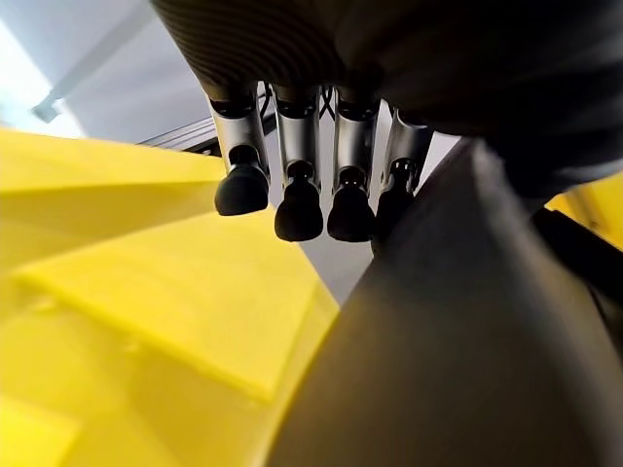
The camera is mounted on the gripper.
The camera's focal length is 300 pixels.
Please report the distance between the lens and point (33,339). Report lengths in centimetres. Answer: 12.3 cm
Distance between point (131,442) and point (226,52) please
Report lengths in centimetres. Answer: 16.6 cm
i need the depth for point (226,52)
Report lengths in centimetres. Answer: 7.4 cm
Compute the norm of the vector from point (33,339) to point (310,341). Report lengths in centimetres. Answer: 18.2 cm
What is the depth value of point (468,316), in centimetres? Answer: 6.5 cm
